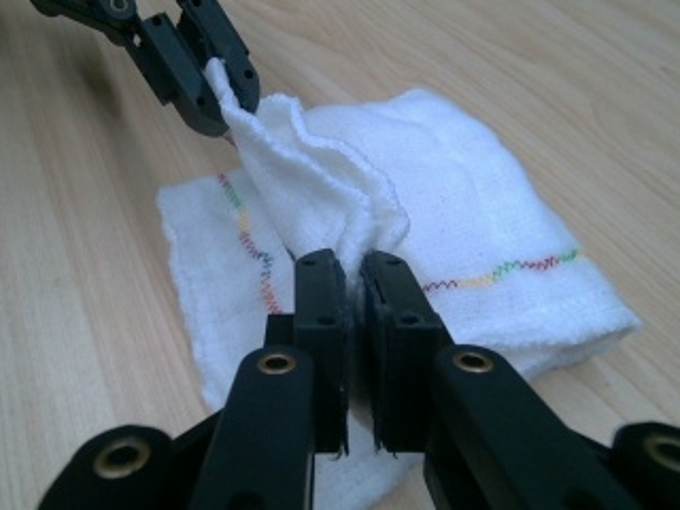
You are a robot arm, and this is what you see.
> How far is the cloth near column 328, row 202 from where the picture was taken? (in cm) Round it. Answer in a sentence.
The cloth near column 328, row 202 sits 11 centimeters from the camera.
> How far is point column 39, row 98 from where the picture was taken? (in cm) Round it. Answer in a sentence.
Point column 39, row 98 sits 24 centimeters from the camera.
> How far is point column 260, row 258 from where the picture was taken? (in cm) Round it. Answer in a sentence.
Point column 260, row 258 sits 18 centimeters from the camera.
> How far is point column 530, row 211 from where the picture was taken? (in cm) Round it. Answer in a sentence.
Point column 530, row 211 sits 17 centimeters from the camera.
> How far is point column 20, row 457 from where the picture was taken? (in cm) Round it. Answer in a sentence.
Point column 20, row 457 sits 14 centimeters from the camera.
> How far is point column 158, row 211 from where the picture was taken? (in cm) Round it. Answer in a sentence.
Point column 158, row 211 sits 20 centimeters from the camera.
